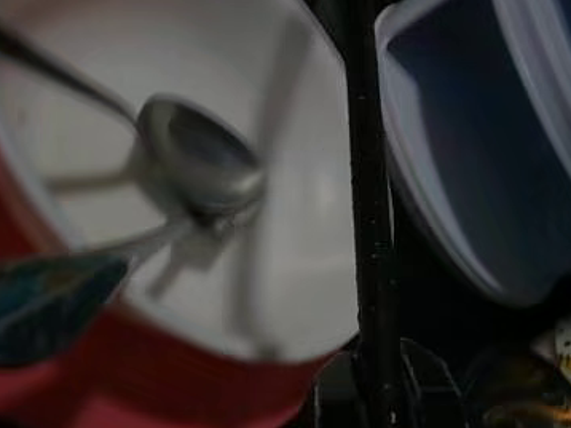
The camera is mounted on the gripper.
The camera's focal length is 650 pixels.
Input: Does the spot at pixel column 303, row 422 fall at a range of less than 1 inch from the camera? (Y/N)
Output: N
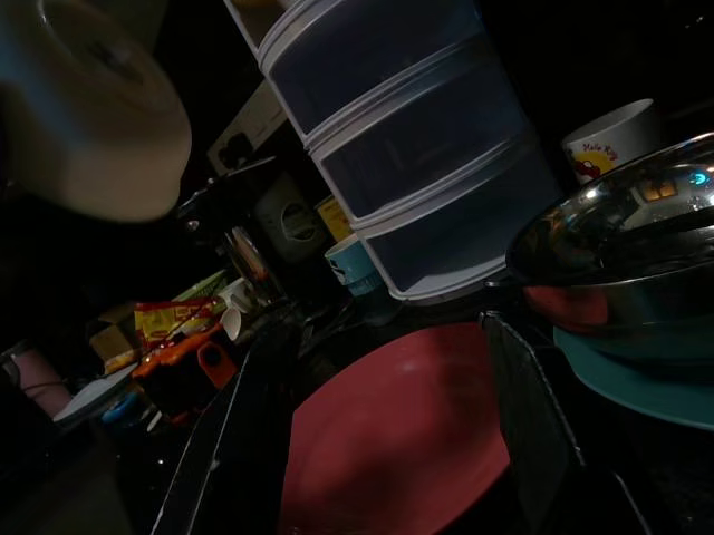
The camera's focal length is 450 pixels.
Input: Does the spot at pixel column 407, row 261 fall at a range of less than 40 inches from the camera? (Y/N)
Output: Y
